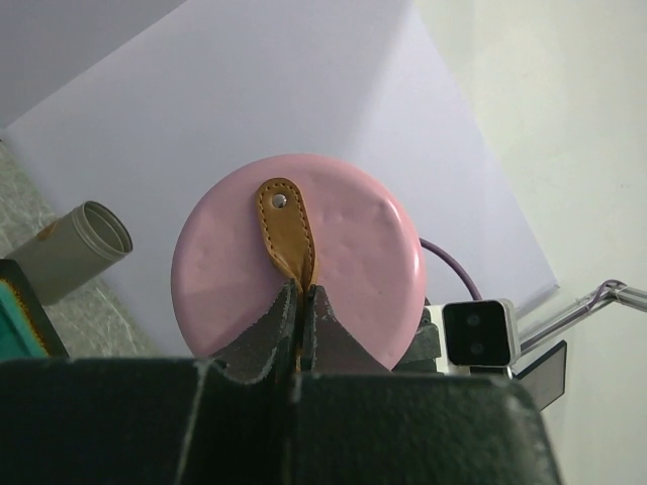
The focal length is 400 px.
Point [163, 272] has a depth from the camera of 878 mm.
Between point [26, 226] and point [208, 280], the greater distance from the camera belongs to point [26, 226].
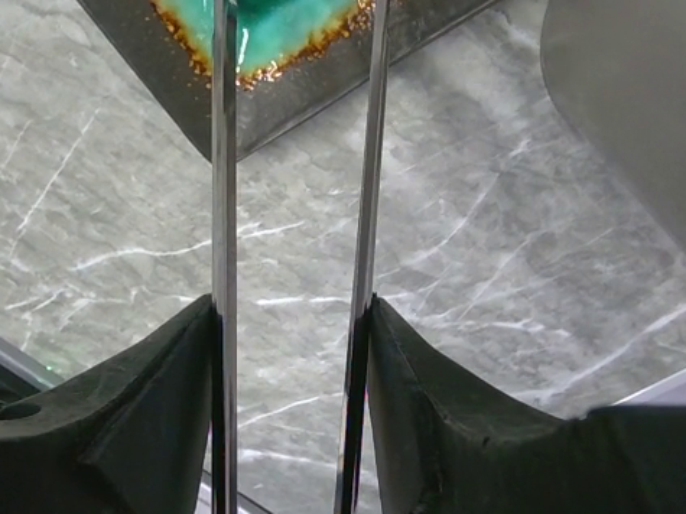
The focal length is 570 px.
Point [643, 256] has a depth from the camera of 286 mm.
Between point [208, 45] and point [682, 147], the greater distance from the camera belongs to point [208, 45].
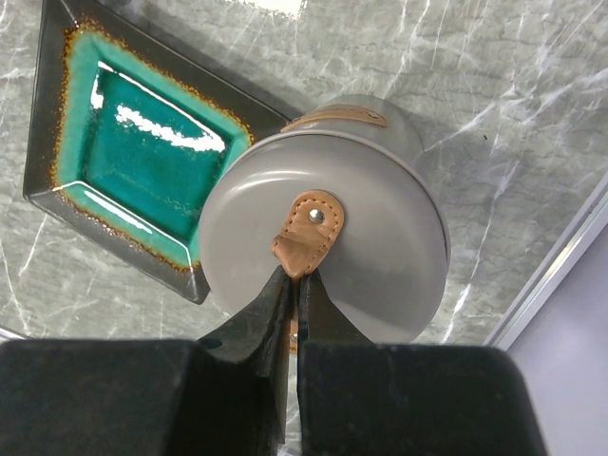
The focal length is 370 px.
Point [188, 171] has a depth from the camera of 321 mm.
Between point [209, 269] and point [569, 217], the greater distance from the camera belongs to point [569, 217].
